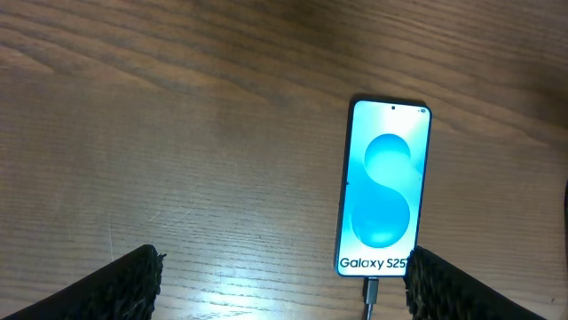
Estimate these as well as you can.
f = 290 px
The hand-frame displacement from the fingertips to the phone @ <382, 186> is 8.6 cm to the right, 6.1 cm down and 14.9 cm forward.
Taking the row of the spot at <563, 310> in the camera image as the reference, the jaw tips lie above it.
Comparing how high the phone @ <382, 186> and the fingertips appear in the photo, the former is higher.
